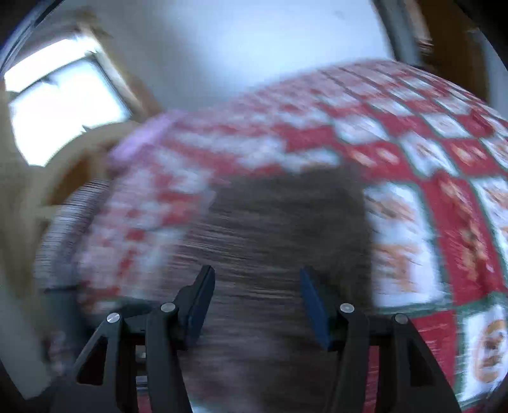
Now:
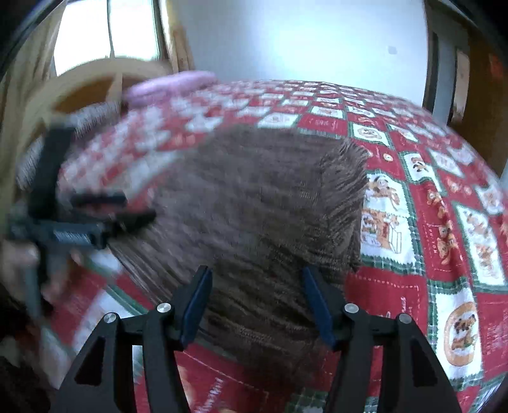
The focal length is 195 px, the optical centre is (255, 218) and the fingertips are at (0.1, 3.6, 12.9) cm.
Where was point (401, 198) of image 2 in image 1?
[415, 211]
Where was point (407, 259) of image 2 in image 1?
[432, 295]
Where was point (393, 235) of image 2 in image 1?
[415, 271]
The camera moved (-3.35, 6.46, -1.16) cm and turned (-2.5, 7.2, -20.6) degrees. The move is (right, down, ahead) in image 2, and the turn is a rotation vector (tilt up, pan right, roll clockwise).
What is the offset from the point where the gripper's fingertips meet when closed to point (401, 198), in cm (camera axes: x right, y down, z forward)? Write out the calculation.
In image 1: (415, 211)
Lens distortion: too large to triangulate
Estimated depth ≈ 18.2 cm
Right of the camera ≈ 17.2 cm
Down from the camera ≈ -2.4 cm
Offset = (right, down, depth) - fingertips = (17.2, -2.4, 18.2) - (0.1, 3.6, 12.9) = (17.1, -6.0, 5.3) cm
Between the fingers? no
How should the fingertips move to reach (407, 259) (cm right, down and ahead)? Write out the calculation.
In image 1: (432, 295)
Lens distortion: too large to triangulate
Estimated depth ≈ 12.9 cm
Right of the camera ≈ 13.3 cm
Down from the camera ≈ 3.6 cm
Offset = (right, down, depth) - fingertips = (13.3, 3.6, 12.9) - (0.1, 3.6, 12.9) = (13.2, 0.0, 0.0) cm
Between the fingers? no
